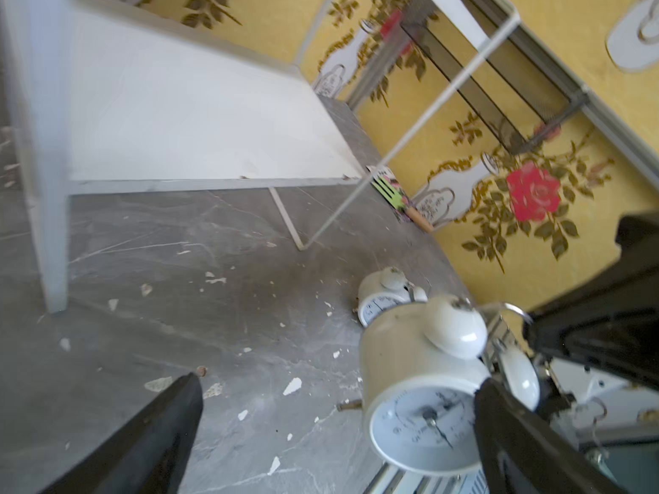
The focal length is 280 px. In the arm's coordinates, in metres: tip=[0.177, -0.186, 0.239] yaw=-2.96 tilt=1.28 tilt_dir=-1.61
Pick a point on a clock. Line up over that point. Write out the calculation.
Clock: pixel (386, 290)
Where the gripper would land: (168, 462)
Gap right in the picture ≈ 0.191 m
Gap up in the picture ≈ 0.175 m
Picture right, in the arm's axes = (cos(yaw), sin(yaw)) = (cos(-2.96), sin(-2.96)) = (-0.984, -0.181)
Picture up, in the arm's axes = (-sin(yaw), cos(yaw)) = (0.181, -0.984)
Move = gap right × picture right + gap up × picture up = 0.191 × (-0.984, -0.181) + 0.175 × (0.181, -0.984) = (-0.156, -0.207) m
Goal = tip + move = (0.177, -0.186) + (-0.156, -0.207) = (0.021, -0.393) m
Length of the move = √((-0.156)² + (-0.207)²) = 0.259 m
Lined up before moving (within 0.02 m)? 0.259 ≥ 0.02, so no
